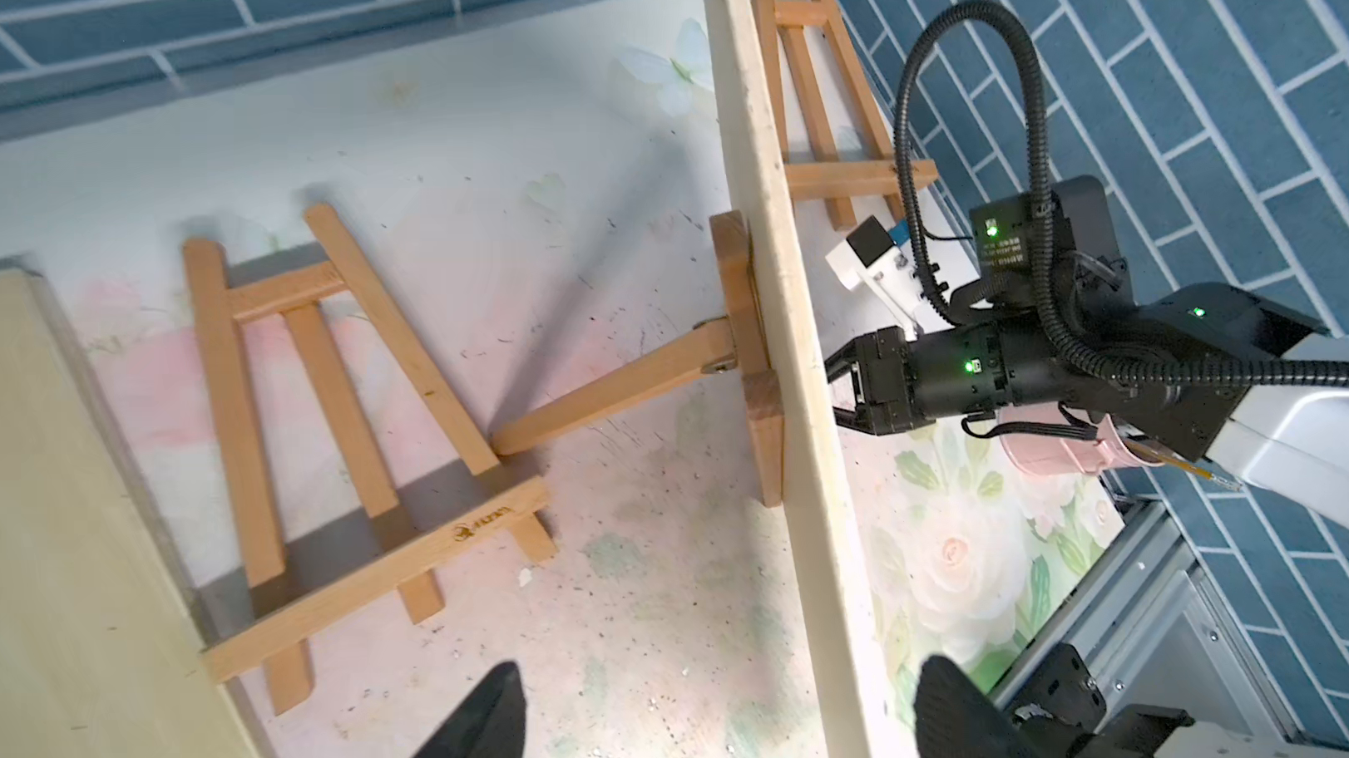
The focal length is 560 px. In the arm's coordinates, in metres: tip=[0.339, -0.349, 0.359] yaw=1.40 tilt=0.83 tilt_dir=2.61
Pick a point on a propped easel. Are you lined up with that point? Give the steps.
Propped easel: pixel (293, 613)
Going straight down, the gripper lands at: (550, 565)
Gap right in the image ~ -0.144 m
Gap up in the image ~ -0.020 m
Image right, in the arm's axes = (cos(yaw), sin(yaw)) = (cos(1.40), sin(1.40)) = (0.170, 0.985)
Image up, in the arm's axes = (-sin(yaw), cos(yaw)) = (-0.985, 0.170)
Move = gap right * image right + gap up * image up = -0.144 * (0.170, 0.985) + (-0.020) * (-0.985, 0.170) = (-0.005, -0.145) m
Goal = tip + move = (0.339, -0.349) + (-0.005, -0.145) = (0.334, -0.494) m
Length of the move = sqrt((-0.005)**2 + (-0.145)**2) = 0.145 m
Lined up (within 0.02 m)? 0.145 >= 0.02, so no
